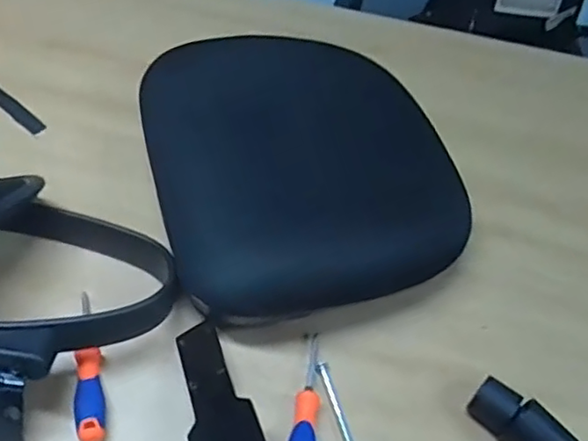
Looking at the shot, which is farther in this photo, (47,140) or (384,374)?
(47,140)

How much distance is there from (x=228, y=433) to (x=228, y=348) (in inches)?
5.46

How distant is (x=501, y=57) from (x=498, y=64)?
16mm

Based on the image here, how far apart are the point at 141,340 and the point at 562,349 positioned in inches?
22.97

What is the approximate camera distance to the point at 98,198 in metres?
0.862

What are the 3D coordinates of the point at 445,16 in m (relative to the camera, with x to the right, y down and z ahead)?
(0.333, -0.451, 1.356)

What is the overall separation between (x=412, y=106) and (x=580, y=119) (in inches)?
15.34

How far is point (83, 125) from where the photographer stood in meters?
0.919

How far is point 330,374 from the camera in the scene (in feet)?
2.338

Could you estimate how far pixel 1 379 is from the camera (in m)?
0.588

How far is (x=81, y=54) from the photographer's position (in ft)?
3.316

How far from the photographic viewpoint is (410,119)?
0.922 m

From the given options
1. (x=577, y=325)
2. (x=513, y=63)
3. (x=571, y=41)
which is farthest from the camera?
(x=571, y=41)

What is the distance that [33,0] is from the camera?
1114mm

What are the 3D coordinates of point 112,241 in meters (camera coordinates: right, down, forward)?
(-0.228, 0.026, 0.750)

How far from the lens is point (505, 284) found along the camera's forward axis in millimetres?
900

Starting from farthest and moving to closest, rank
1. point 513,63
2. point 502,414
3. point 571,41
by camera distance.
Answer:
point 571,41
point 513,63
point 502,414

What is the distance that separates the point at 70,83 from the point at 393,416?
0.704 meters

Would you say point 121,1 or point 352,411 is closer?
point 352,411

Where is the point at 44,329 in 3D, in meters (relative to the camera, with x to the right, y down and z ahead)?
(-0.251, 0.110, 0.598)

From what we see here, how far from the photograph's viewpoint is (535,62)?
1.149 metres

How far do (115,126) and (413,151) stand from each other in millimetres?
455

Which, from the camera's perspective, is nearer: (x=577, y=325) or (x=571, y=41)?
(x=577, y=325)
